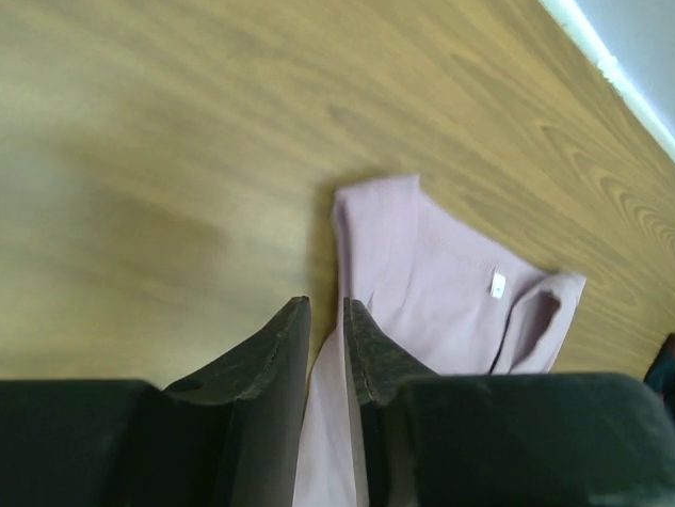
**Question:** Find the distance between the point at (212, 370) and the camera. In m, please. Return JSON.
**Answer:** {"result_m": 0.082}

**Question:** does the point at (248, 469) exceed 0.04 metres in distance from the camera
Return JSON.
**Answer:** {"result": true}

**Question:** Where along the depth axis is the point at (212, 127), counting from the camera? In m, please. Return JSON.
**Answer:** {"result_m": 0.201}

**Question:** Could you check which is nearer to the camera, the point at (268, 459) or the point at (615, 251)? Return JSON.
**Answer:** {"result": "point at (268, 459)"}

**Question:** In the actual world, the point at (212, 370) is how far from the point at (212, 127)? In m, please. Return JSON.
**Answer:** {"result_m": 0.149}

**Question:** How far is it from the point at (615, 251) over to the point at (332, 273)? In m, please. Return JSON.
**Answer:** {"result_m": 0.291}

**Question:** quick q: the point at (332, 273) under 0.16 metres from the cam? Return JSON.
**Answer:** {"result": false}

